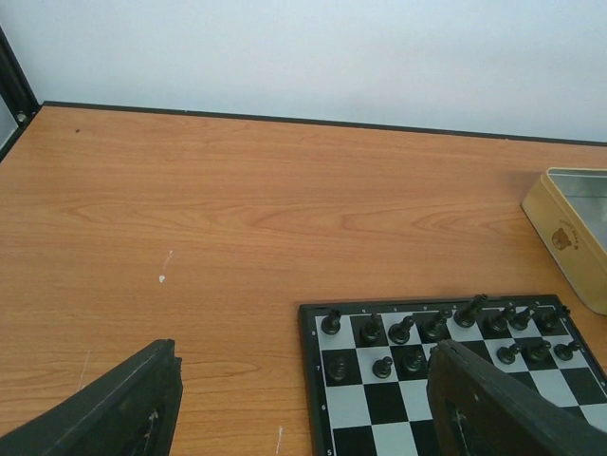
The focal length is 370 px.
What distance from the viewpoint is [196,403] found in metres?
0.301

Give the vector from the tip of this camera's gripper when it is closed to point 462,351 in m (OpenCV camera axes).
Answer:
(0.036, -0.007, -0.009)

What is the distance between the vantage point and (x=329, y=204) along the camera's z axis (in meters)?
0.465

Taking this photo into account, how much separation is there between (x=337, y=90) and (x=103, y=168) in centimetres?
35.3

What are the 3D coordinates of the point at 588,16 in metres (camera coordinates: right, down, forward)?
(0.395, -0.291, 0.506)

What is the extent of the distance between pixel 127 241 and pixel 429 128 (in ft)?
1.637

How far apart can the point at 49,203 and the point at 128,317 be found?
0.183 metres

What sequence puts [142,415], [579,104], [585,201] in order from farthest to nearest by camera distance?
[579,104], [585,201], [142,415]

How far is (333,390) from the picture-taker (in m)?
0.304

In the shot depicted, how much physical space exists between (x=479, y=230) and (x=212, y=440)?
382 mm

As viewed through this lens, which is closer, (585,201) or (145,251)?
(145,251)

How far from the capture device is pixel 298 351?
33.9 cm

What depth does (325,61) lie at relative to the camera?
1.766 ft

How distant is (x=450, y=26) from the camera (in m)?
0.507

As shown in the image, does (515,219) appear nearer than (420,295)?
No

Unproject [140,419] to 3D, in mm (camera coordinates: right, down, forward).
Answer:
(-36, 43, 82)

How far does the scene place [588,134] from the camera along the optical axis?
0.662 meters

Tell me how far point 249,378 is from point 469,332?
0.691 feet

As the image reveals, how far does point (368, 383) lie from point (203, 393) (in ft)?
0.453

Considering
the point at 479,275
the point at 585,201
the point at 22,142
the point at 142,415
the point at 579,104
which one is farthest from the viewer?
the point at 579,104

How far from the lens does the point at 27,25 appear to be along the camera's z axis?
0.487 m

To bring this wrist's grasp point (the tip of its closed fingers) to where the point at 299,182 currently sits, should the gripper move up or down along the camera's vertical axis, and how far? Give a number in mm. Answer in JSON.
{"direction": "up", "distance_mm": 95}

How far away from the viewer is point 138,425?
8.1cm

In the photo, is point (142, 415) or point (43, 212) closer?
point (142, 415)

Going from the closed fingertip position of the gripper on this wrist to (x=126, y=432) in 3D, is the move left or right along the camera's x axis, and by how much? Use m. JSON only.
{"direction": "left", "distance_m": 0.038}

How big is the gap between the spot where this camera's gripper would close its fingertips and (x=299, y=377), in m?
0.248

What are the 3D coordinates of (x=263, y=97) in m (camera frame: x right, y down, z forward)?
(-0.058, -0.205, 0.579)
